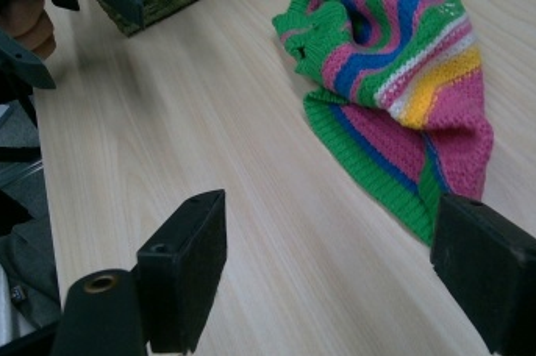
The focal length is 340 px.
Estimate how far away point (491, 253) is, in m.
0.074
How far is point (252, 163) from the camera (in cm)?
23.4
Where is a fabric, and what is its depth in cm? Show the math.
Position in the image: (385, 50)
Opposite edges: (319, 137), (482, 78)
Size in pixels = √((482 − 319)² + (137 − 78)²) = 173 px
Physical size ≈ 10.1 cm
Distance = focal length × physical size ÷ size in pixels = 340 × 10.1 ÷ 173 = 19.8 cm
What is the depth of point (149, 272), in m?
0.065
